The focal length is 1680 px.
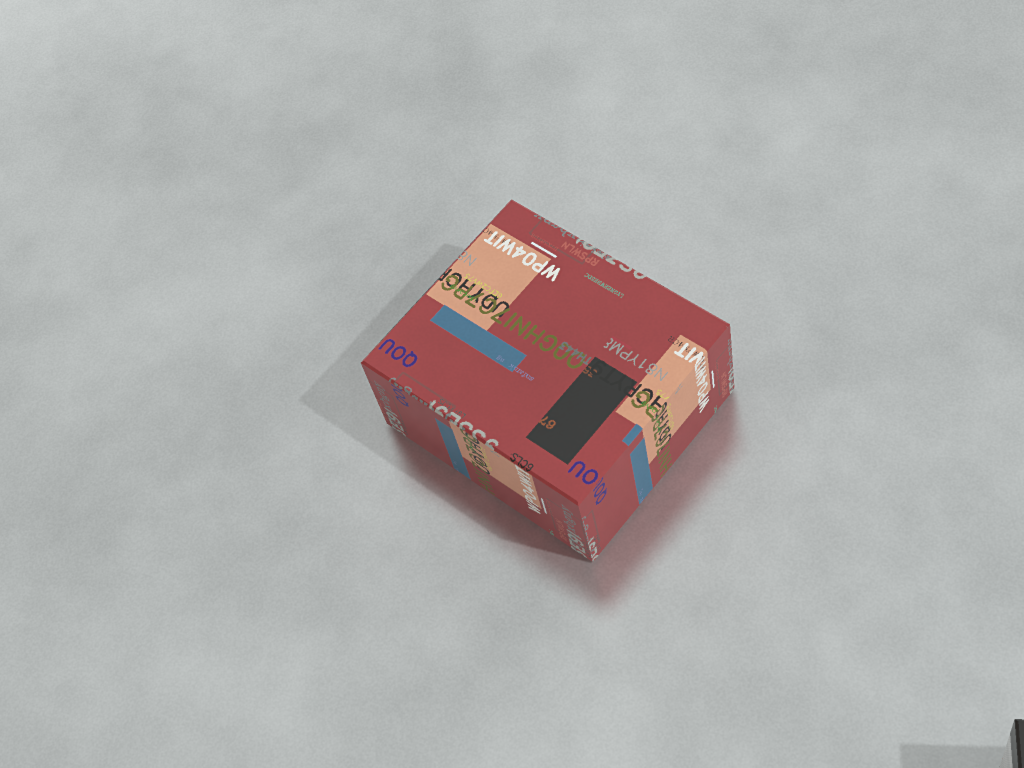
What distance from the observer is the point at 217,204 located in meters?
0.576

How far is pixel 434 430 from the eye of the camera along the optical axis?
19.35 inches

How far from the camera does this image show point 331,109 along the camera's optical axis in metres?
0.590

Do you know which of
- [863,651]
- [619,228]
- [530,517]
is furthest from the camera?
[619,228]

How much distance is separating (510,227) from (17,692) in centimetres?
20.0

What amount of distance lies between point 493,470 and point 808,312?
0.373 ft

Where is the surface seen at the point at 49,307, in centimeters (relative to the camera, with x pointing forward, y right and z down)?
(56.4, -15.5, -2.6)

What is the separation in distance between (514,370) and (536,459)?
0.098 ft

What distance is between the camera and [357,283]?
1.805ft

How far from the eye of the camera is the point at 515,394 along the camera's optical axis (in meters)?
0.475

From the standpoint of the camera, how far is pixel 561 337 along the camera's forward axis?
1.583ft

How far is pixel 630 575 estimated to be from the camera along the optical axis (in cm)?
48.3

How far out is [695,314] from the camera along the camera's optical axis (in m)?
0.480

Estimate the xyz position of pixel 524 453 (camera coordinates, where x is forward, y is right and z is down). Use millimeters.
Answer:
(465, 3, 19)

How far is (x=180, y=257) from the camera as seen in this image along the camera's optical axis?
0.567 meters

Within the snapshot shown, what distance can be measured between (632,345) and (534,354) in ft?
0.092

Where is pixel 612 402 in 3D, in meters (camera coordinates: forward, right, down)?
(0.469, 0.028, 0.005)

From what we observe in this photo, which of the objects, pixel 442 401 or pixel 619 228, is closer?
pixel 442 401

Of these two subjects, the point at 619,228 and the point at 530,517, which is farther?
the point at 619,228

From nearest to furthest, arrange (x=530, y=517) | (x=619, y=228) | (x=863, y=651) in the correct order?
1. (x=863, y=651)
2. (x=530, y=517)
3. (x=619, y=228)

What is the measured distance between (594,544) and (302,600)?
0.289 ft

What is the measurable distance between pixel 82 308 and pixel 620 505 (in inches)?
7.93
